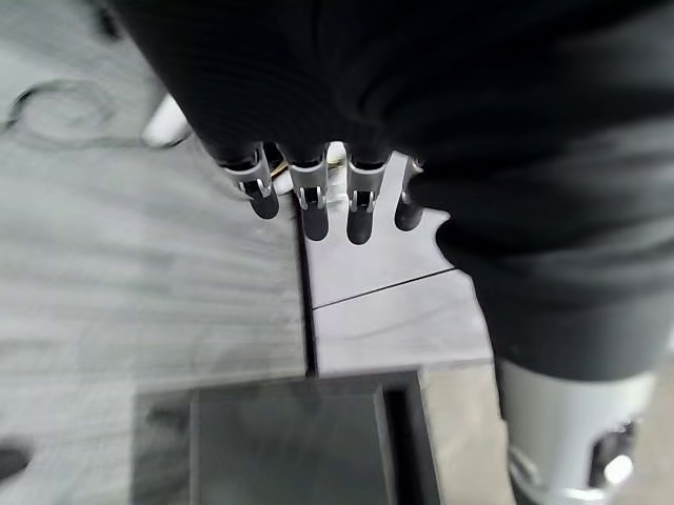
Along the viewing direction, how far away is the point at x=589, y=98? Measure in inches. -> about 1.6 inches
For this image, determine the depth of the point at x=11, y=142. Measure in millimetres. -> about 545 millimetres
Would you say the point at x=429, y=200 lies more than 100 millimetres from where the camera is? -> no
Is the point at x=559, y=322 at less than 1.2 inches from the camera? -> no
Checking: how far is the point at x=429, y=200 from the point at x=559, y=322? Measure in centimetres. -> about 3.5 centimetres
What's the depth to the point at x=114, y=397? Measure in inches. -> about 22.3 inches
